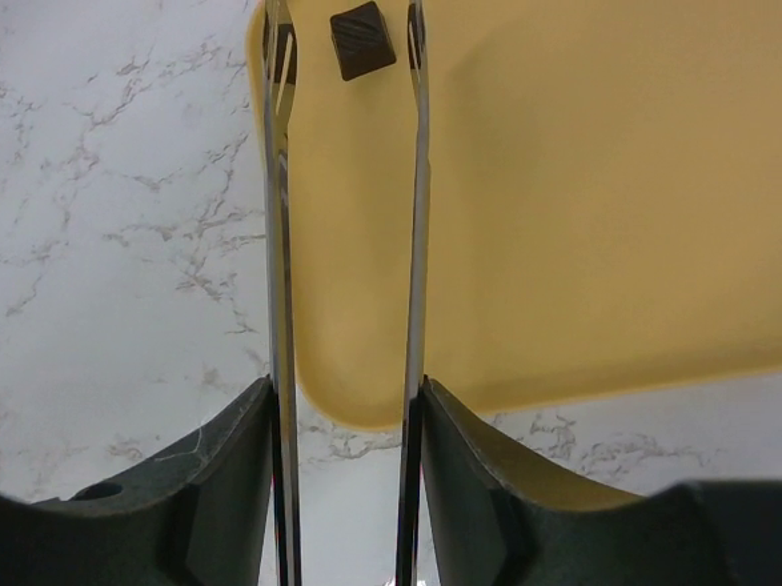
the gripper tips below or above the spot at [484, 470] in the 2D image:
above
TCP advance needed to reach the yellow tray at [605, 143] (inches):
4.9
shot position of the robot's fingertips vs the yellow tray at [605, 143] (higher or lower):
lower
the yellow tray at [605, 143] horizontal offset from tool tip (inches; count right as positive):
+4.4
